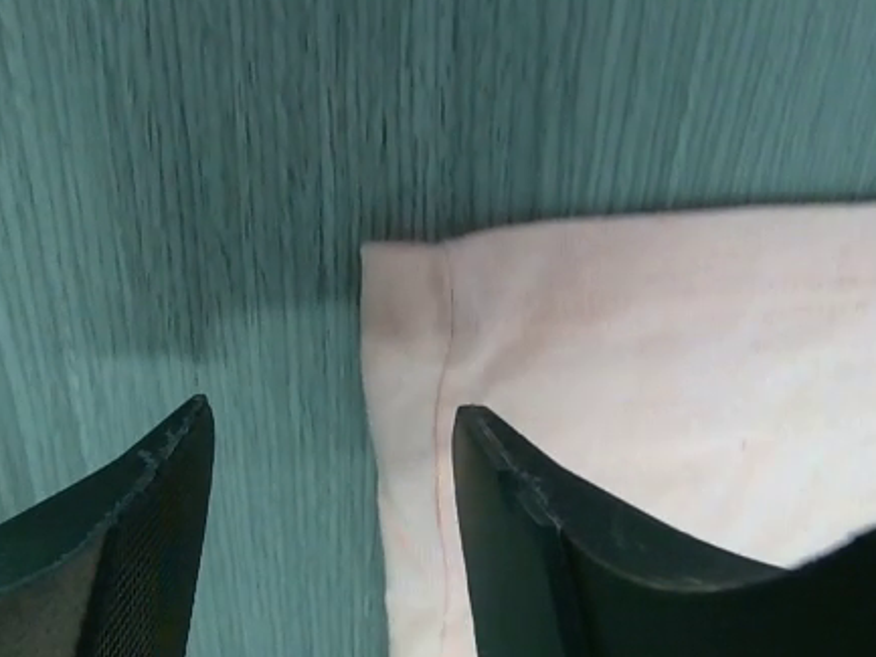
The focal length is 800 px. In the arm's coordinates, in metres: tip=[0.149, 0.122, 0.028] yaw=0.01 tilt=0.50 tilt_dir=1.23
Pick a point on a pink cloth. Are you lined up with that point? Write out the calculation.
Pink cloth: at (773, 377)
Going straight down, the gripper lands at: (321, 376)
Offset right in the picture: about 0.109 m
Offset up in the picture: about -0.010 m
Picture right, in the arm's axes = (cos(yaw), sin(yaw)) = (cos(0.01), sin(0.01)) = (1.000, 0.010)
Picture up, in the arm's axes = (-sin(yaw), cos(yaw)) = (-0.010, 1.000)
Move = offset right * picture right + offset up * picture up = 0.109 * (1.000, 0.010) + (-0.010) * (-0.010, 1.000) = (0.109, -0.009) m
Target = tip + move = (0.149, 0.122) + (0.109, -0.009) = (0.258, 0.113) m
Distance to move = sqrt(0.109^2 + (-0.009)^2) = 0.109 m
Lined up (within 0.02 m)? 0.109 >= 0.02, so no
